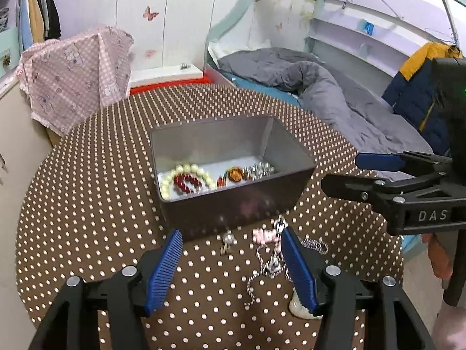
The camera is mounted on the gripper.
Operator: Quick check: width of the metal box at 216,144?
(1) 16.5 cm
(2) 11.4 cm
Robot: (2)
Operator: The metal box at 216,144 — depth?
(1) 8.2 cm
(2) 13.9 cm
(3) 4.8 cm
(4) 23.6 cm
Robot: (4)
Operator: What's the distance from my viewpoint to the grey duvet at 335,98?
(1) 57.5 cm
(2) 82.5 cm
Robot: (2)
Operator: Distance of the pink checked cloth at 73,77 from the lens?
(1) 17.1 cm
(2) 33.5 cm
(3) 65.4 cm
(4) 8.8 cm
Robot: (3)
